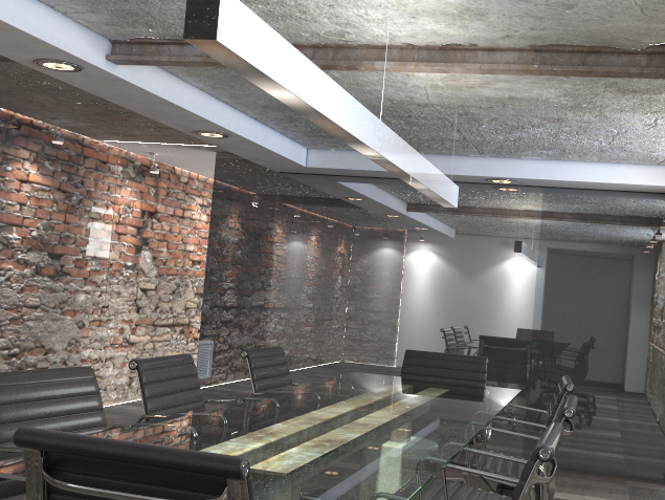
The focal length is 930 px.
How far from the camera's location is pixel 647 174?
612 centimetres

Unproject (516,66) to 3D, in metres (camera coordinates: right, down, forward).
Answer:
(0.72, -0.72, 3.61)

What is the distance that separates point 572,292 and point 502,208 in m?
0.80

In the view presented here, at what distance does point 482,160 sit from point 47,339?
309cm

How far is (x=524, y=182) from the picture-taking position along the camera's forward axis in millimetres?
6592

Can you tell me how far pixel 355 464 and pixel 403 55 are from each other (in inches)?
77.6

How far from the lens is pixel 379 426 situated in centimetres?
306

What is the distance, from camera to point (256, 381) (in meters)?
4.21

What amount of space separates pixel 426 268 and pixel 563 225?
106 cm

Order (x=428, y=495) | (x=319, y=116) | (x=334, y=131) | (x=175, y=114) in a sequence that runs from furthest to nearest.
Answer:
(x=175, y=114), (x=428, y=495), (x=334, y=131), (x=319, y=116)

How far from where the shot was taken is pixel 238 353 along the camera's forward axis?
24.0 ft

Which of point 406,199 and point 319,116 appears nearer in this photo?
point 319,116

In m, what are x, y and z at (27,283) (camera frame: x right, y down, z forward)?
(-1.68, 0.19, 5.21)

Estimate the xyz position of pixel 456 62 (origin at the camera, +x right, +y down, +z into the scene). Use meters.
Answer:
(0.50, -0.75, 3.71)

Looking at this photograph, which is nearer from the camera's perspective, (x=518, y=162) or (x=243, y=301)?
(x=518, y=162)

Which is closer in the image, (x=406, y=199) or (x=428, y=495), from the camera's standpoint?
(x=428, y=495)

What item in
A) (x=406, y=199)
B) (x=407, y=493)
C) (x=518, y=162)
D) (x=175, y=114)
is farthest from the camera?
(x=406, y=199)

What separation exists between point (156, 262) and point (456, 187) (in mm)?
2652

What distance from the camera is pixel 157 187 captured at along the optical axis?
6.57m

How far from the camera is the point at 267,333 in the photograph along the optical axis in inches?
285

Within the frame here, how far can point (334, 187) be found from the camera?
7172 mm

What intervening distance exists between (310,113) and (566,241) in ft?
14.4

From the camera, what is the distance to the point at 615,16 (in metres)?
3.12
